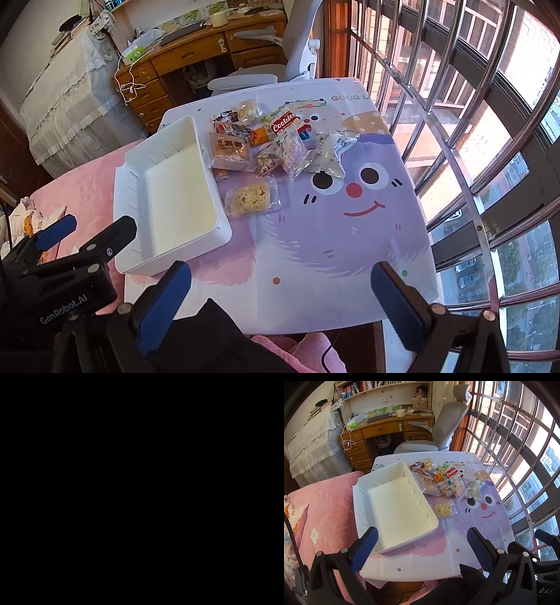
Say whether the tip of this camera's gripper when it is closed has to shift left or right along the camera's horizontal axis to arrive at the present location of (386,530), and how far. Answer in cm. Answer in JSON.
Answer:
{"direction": "left", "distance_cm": 13.3}

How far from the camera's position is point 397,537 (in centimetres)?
36.1

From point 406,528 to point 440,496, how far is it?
190 millimetres

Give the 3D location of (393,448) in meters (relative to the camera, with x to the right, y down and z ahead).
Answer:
(-0.456, -0.810, 1.556)

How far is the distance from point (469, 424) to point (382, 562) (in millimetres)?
1161

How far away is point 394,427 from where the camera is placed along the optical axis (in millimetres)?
981

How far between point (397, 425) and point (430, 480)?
0.960 metres

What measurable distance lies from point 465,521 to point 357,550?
395 millimetres

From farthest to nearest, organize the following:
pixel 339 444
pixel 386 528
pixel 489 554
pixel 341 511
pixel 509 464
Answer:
pixel 339 444, pixel 341 511, pixel 509 464, pixel 386 528, pixel 489 554

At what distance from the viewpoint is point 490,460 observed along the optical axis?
0.622 metres

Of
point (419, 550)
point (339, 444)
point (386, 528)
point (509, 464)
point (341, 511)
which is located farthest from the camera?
point (339, 444)

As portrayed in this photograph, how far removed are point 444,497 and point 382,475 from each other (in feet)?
0.948

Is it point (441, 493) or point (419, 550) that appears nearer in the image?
point (419, 550)

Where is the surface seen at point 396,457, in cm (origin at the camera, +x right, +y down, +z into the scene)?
(-15.4, -24.5, 60.1)

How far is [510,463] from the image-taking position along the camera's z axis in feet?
1.398

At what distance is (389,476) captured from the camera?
476 millimetres

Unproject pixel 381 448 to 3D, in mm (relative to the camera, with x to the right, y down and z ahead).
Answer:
(-623, -773, 1452)

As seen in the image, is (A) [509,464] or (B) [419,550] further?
(A) [509,464]

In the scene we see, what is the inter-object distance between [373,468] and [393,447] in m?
1.189

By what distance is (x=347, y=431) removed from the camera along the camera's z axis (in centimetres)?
86.1

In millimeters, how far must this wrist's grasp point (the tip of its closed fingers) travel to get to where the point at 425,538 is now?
255

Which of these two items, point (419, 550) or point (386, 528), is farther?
point (386, 528)

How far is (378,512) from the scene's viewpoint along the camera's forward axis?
0.414m

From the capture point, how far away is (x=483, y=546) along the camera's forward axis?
0.075 meters

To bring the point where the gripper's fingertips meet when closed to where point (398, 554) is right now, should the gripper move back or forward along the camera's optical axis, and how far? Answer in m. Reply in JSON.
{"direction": "forward", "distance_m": 0.198}

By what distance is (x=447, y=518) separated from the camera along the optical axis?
1.308 feet

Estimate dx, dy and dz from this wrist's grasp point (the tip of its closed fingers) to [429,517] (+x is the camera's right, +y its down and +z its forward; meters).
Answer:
(0.028, 0.032, 0.236)
